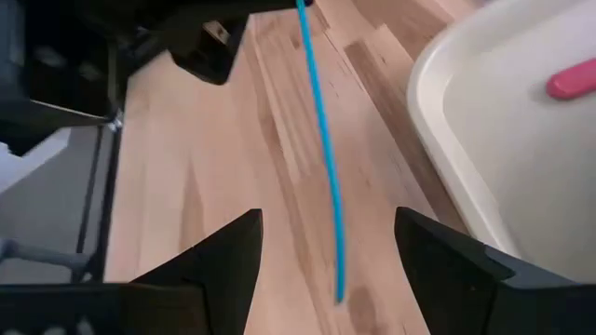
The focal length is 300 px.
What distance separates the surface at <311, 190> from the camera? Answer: 0.236 metres
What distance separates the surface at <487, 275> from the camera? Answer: 0.061 metres
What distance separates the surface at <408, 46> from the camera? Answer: 0.252 metres
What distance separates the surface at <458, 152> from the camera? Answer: 0.189 metres
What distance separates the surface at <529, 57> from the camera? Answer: 0.199 metres
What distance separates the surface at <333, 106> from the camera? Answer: 0.262 metres
